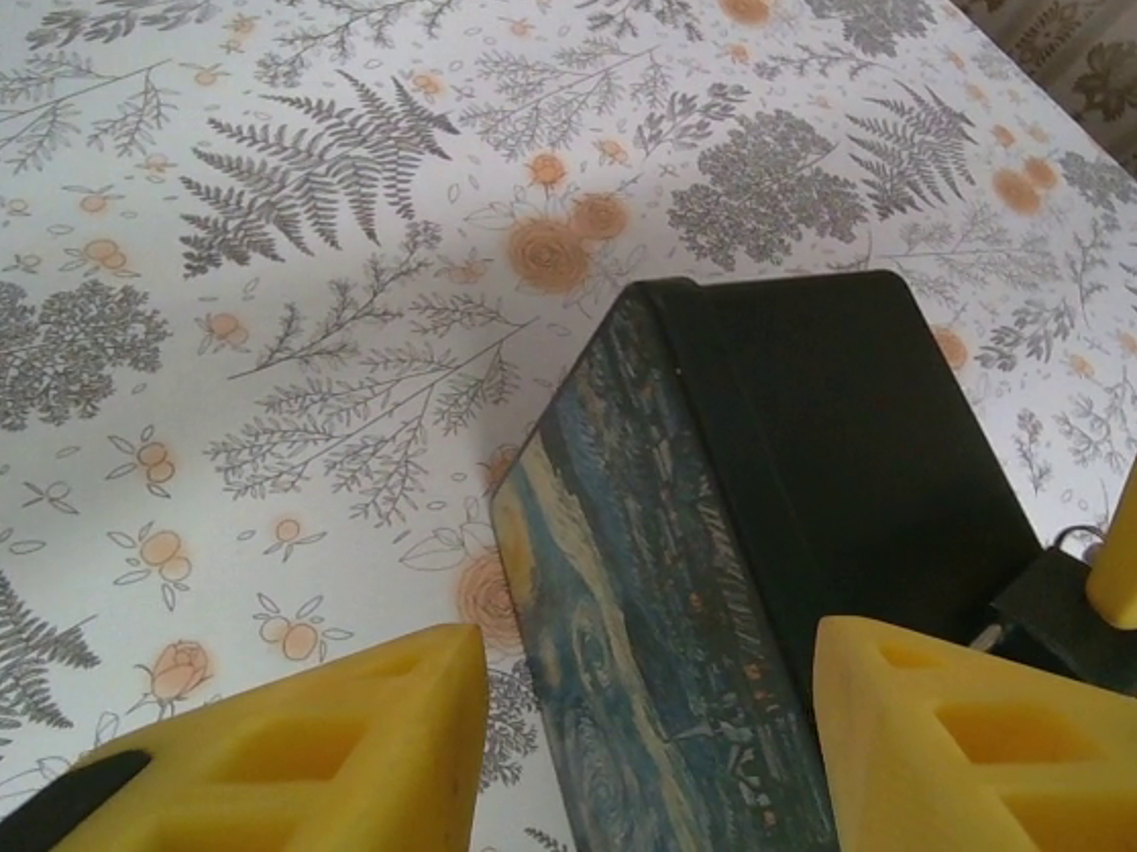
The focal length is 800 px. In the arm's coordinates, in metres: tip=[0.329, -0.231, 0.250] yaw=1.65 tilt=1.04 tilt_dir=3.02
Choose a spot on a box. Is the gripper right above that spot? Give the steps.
Box: pixel (759, 459)
Going straight down, the gripper lands at: (438, 784)
Offset right in the picture ≈ 0.046 m
Offset up in the picture ≈ 0.056 m
Picture right, in the arm's axes = (cos(yaw), sin(yaw)) = (cos(1.65), sin(1.65)) = (-0.079, 0.997)
Picture up, in the arm's axes = (-sin(yaw), cos(yaw)) = (-0.997, -0.079)
Move = offset right × picture right + offset up × picture up = 0.046 × (-0.079, 0.997) + 0.056 × (-0.997, -0.079) = (-0.059, 0.041) m
Goal = tip + move = (0.329, -0.231) + (-0.059, 0.041) = (0.270, -0.190) m
Length of the move = √((-0.059)² + 0.041²) = 0.072 m
Lined up (within 0.02 m)? 0.072 ≥ 0.02, so no
